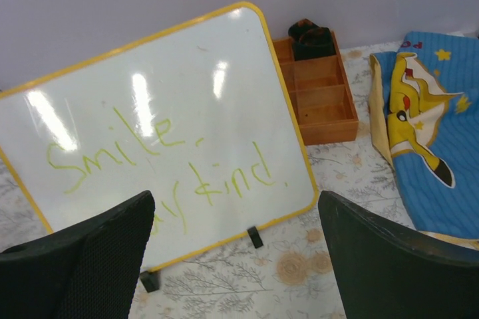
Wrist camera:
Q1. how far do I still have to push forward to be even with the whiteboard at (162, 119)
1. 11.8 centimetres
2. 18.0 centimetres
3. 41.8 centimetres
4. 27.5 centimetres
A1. 2.

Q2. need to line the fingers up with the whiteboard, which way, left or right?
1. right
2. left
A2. 2.

